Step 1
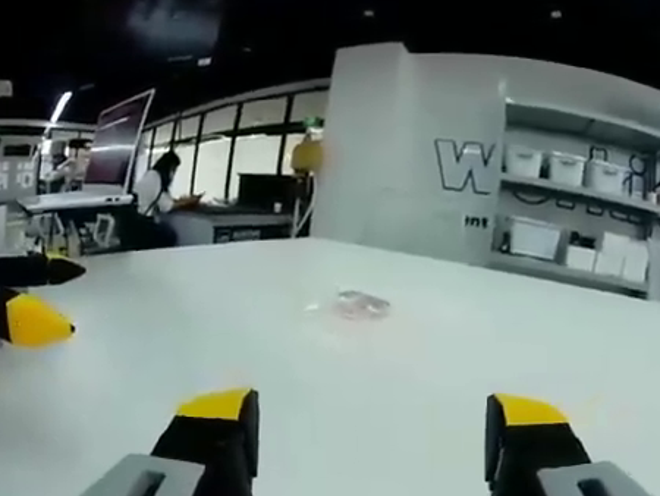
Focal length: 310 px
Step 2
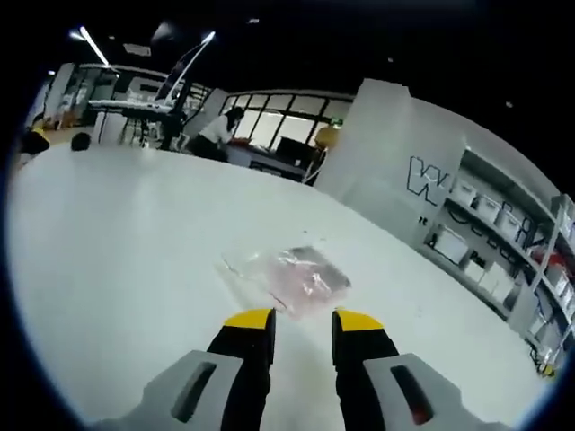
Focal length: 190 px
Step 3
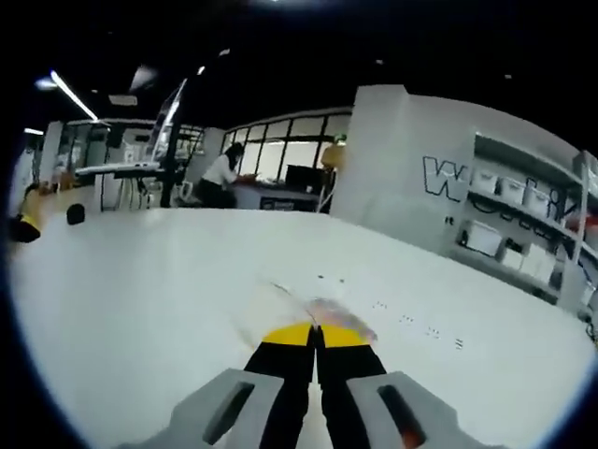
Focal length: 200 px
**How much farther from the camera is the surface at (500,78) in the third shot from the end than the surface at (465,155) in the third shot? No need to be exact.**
57 cm

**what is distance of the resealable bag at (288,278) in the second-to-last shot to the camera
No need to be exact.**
20 cm

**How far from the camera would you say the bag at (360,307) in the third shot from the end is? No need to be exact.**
46 cm

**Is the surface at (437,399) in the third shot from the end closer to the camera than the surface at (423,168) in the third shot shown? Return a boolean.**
True

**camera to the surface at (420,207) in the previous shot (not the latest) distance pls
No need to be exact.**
209 cm

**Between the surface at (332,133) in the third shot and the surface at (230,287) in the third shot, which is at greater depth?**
The surface at (332,133) in the third shot

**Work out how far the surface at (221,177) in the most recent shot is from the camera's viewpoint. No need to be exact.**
233 cm

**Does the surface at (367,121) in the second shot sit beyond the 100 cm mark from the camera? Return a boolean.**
True

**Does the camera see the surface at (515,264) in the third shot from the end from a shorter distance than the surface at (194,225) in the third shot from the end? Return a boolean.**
True

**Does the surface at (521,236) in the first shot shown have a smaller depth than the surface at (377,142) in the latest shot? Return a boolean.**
True

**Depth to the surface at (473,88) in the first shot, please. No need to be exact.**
245 cm

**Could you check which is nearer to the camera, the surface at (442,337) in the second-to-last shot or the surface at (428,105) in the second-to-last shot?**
The surface at (442,337) in the second-to-last shot

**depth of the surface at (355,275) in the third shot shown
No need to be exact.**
35 cm

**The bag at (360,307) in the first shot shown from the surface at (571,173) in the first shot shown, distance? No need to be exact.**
219 cm

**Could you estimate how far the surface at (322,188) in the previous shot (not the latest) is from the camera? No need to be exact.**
278 cm

